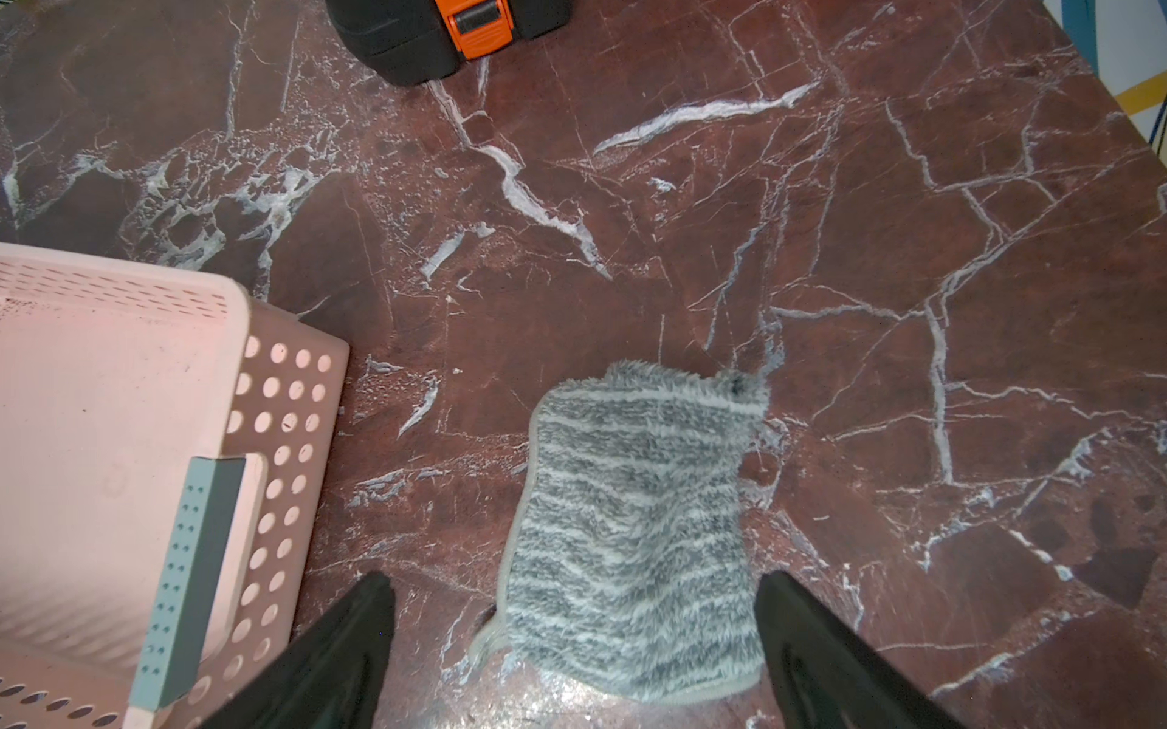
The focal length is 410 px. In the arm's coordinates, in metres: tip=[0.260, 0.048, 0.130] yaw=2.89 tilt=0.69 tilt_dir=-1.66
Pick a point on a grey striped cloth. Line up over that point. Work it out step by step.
Grey striped cloth: pixel (631, 536)
Where the gripper would land: (600, 532)
Error right in the picture ≈ 0.013 m
Error up in the picture ≈ 0.000 m
Picture right, in the arm's axes = (cos(yaw), sin(yaw)) = (cos(2.89), sin(2.89)) = (-0.969, 0.249)
Picture up, in the arm's axes = (-sin(yaw), cos(yaw)) = (-0.249, -0.969)
Move = error right × picture right + error up × picture up = 0.013 × (-0.969, 0.249) + 0.000 × (-0.249, -0.969) = (-0.013, 0.003) m
New position = tip + move = (0.260, 0.048) + (-0.013, 0.003) = (0.247, 0.051) m
Distance to move = √((-0.013)² + 0.003²) = 0.013 m
Lined up before moving (within 0.02 m)? 0.013 < 0.02, so yes
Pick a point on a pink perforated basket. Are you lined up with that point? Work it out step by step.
Pink perforated basket: pixel (284, 410)
Where the gripper would land: (600, 532)
Error right in the picture ≈ -0.145 m
Error up in the picture ≈ 0.047 m
Picture right, in the arm's axes = (cos(yaw), sin(yaw)) = (cos(2.89), sin(2.89)) = (-0.969, 0.249)
Picture up, in the arm's axes = (-sin(yaw), cos(yaw)) = (-0.249, -0.969)
Move = error right × picture right + error up × picture up = -0.145 × (-0.969, 0.249) + 0.047 × (-0.249, -0.969) = (0.129, -0.082) m
New position = tip + move = (0.260, 0.048) + (0.129, -0.082) = (0.389, -0.034) m
Distance to move = √(0.129² + (-0.082)²) = 0.153 m
Lined up (within 0.02 m)? 0.153 ≥ 0.02, so no
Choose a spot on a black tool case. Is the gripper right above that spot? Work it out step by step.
Black tool case: pixel (411, 37)
Where the gripper would land: (600, 532)
Error right in the picture ≈ -0.101 m
Error up in the picture ≈ 0.237 m
Picture right, in the arm's axes = (cos(yaw), sin(yaw)) = (cos(2.89), sin(2.89)) = (-0.969, 0.249)
Picture up, in the arm's axes = (-sin(yaw), cos(yaw)) = (-0.249, -0.969)
Move = error right × picture right + error up × picture up = -0.101 × (-0.969, 0.249) + 0.237 × (-0.249, -0.969) = (0.039, -0.255) m
New position = tip + move = (0.260, 0.048) + (0.039, -0.255) = (0.299, -0.207) m
Distance to move = √(0.039² + (-0.255)²) = 0.258 m
Lined up (within 0.02 m)? 0.258 ≥ 0.02, so no
